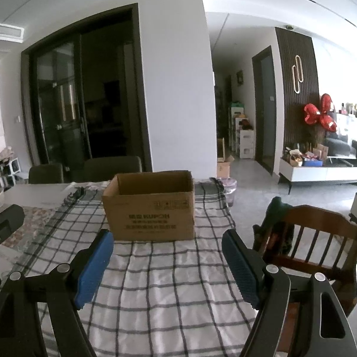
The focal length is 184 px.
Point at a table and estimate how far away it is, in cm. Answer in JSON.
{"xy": [165, 288], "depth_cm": 33.7}
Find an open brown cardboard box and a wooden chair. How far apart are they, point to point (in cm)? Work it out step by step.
Open brown cardboard box: pixel (151, 206), depth ≈ 43.6 cm
Wooden chair: pixel (313, 244), depth ≈ 40.8 cm
Difference in the image plane ≈ 50.7 cm
Depth difference = 43.6 - 40.8 = 2.8 cm
Total distance = √(difference in the image plane² + depth difference²) = √(50.7² + 2.8²) = 50.8 cm
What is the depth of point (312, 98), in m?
1.780
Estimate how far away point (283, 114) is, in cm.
200.8
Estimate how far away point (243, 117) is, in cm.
359.9
